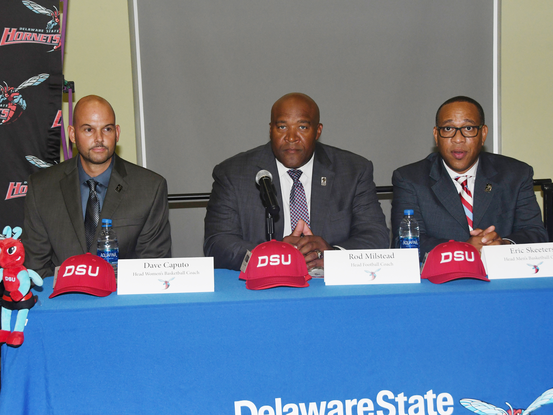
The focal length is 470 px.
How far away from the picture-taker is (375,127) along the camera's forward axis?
399 cm

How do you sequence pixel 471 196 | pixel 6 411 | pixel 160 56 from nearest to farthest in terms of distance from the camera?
pixel 6 411
pixel 471 196
pixel 160 56

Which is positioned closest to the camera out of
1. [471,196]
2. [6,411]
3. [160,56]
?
[6,411]

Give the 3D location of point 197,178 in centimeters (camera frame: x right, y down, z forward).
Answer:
(-66, -24, 393)

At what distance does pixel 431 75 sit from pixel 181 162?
221 cm

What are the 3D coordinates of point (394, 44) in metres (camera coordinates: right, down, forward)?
(0.99, -1.36, 3.96)

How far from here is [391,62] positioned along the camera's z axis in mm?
3965

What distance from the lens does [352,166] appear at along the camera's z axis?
8.67 feet

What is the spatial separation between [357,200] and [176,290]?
131 centimetres

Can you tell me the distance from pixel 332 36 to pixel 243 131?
1.08 m

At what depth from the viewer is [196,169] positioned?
12.9 ft

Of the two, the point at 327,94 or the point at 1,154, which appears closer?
the point at 1,154

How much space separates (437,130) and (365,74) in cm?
159

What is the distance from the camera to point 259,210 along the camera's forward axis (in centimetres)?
251

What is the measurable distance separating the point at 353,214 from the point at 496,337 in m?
1.21

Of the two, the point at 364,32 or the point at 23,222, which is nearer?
the point at 23,222

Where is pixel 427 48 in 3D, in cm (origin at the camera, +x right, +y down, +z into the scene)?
(126, -132, 396)

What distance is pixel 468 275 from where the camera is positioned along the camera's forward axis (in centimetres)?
156

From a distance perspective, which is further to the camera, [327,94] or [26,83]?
[327,94]

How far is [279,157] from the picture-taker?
257 centimetres

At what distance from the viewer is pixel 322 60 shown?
3943 millimetres

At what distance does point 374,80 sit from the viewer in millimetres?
3966

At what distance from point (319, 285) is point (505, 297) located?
22.7 inches
